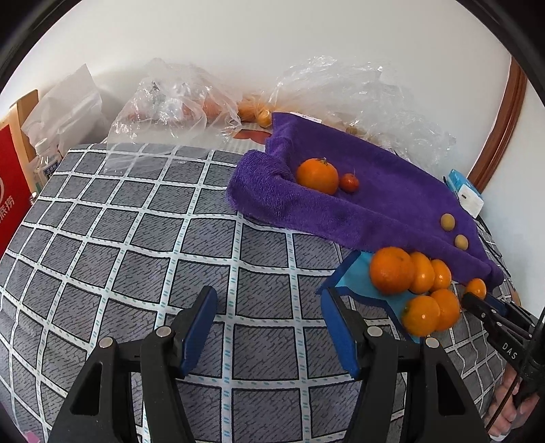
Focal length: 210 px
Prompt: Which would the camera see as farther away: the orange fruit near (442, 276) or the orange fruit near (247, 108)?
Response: the orange fruit near (247, 108)

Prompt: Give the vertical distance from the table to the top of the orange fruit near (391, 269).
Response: 1.1 inches

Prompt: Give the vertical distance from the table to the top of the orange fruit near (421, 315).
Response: 1.0 inches

